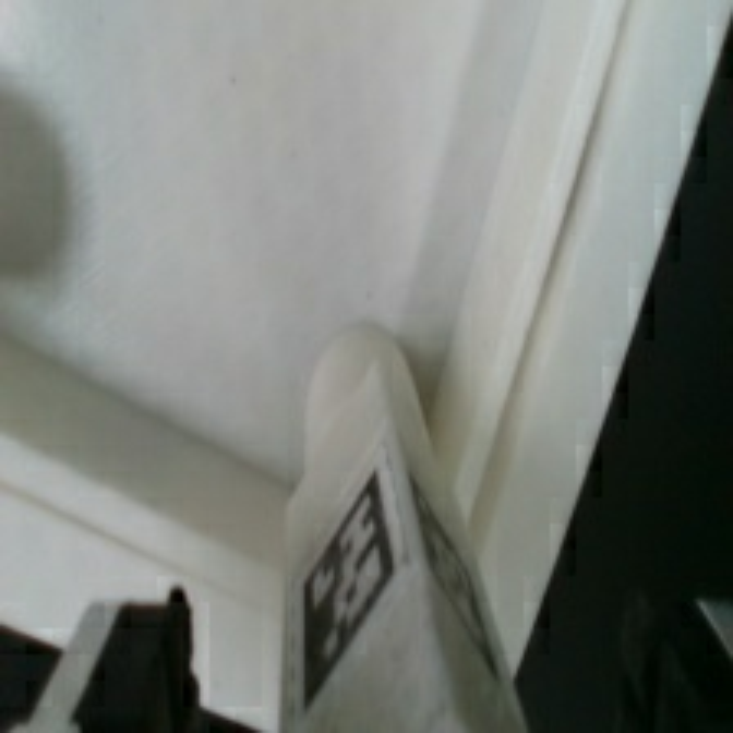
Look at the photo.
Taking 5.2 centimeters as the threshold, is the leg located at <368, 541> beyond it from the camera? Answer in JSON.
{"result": true}

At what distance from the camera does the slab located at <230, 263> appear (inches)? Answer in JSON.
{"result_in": 5.5}

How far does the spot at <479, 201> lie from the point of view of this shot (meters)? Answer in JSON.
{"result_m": 0.147}

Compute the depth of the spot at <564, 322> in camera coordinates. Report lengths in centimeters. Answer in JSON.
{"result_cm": 12.5}

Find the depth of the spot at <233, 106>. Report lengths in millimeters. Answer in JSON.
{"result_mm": 133}

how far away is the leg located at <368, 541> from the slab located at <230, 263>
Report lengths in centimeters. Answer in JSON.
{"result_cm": 6.6}

